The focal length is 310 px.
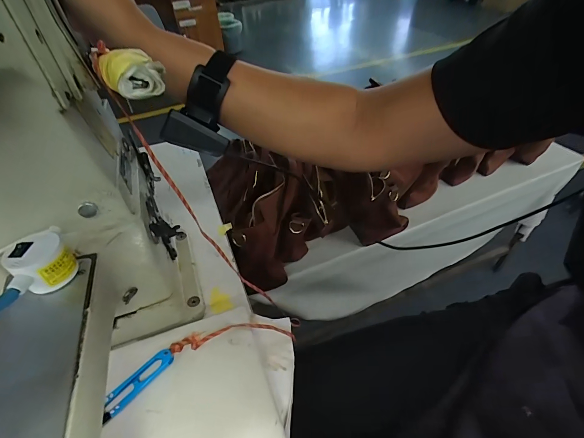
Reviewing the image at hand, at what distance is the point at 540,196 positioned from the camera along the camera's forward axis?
3.057ft

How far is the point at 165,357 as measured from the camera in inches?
12.65

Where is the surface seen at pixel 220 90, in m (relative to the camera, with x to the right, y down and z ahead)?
(-0.074, -0.133, 0.326)

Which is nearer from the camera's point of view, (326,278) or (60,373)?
(60,373)

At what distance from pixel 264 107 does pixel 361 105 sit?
0.332ft

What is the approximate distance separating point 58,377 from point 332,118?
30.9 centimetres

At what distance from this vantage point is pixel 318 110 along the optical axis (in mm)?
336

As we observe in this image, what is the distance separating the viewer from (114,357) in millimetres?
329

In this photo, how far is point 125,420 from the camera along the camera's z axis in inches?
11.31

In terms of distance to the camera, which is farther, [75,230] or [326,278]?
[326,278]

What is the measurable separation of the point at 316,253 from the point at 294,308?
14.2cm

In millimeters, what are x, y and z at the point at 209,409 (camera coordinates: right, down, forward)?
(-78, 180, 296)

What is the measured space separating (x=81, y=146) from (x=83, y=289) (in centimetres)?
10.9

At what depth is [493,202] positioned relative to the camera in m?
0.84

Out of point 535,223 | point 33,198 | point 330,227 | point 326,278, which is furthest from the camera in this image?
point 535,223

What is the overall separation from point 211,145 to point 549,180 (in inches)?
38.50

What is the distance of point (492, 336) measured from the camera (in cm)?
40.7

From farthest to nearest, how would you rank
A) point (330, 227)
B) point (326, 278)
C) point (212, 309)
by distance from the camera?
point (326, 278) > point (330, 227) > point (212, 309)

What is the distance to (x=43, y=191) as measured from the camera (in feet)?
0.81

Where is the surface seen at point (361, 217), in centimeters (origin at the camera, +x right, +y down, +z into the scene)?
(14.3, -0.2, 64.2)

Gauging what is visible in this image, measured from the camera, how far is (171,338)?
0.34 m

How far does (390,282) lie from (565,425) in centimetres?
61.7

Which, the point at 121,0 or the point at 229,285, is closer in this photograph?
the point at 121,0
